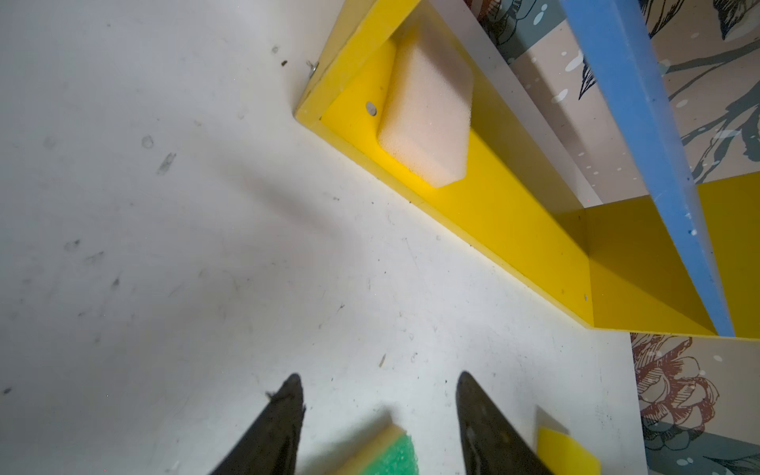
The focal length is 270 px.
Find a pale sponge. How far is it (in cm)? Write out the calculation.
Pixel: (423, 134)
Endpoints: (420, 177), (432, 29)
Size in pixels = √((432 − 420)² + (177 − 29)²) = 148 px
Physical size ≈ 11.3 cm
Distance = focal length × physical size ÷ size in pixels = 270 × 11.3 ÷ 148 = 20.6 cm
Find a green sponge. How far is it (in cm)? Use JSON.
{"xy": [386, 456], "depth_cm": 14.9}
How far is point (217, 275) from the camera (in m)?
0.13
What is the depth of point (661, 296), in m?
0.37
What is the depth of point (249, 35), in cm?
16.0
